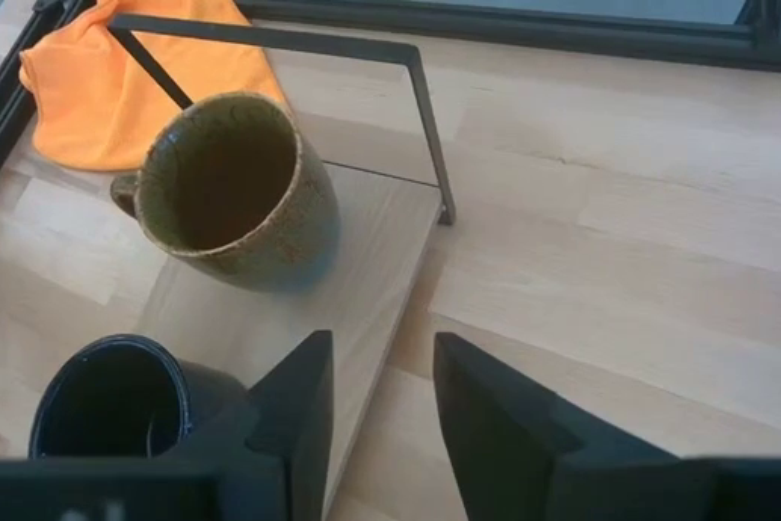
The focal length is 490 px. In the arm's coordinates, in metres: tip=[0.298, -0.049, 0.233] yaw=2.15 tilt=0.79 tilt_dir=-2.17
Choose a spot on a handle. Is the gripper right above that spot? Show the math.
Handle: pixel (126, 181)
Going straight down, the gripper lands at: (496, 421)
Gap right in the picture: about -0.193 m
Gap up in the picture: about 0.136 m
Picture right, in the arm's axes = (cos(yaw), sin(yaw)) = (cos(2.15), sin(2.15)) = (-0.547, 0.837)
Picture up, in the arm's axes = (-sin(yaw), cos(yaw)) = (-0.837, -0.547)
Move = gap right * picture right + gap up * picture up = -0.193 * (-0.547, 0.837) + 0.136 * (-0.837, -0.547) = (-0.008, -0.236) m
New position = tip + move = (0.298, -0.049) + (-0.008, -0.236) = (0.290, -0.285) m
Length of the move = sqrt((-0.008)^2 + (-0.236)^2) = 0.236 m
Lined up (within 0.02 m)? 0.236 >= 0.02, so no
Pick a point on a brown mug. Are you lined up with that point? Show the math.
Brown mug: pixel (225, 197)
Going straight down, the gripper lands at: (496, 421)
Gap right in the picture: about -0.151 m
Gap up in the picture: about 0.140 m
Picture right, in the arm's axes = (cos(yaw), sin(yaw)) = (cos(2.15), sin(2.15)) = (-0.547, 0.837)
Picture up, in the arm's axes = (-sin(yaw), cos(yaw)) = (-0.837, -0.547)
Move = gap right * picture right + gap up * picture up = -0.151 * (-0.547, 0.837) + 0.140 * (-0.837, -0.547) = (-0.035, -0.203) m
New position = tip + move = (0.298, -0.049) + (-0.035, -0.203) = (0.263, -0.252) m
Length of the move = sqrt((-0.035)^2 + (-0.203)^2) = 0.206 m
Lined up (within 0.02 m)? 0.206 >= 0.02, so no
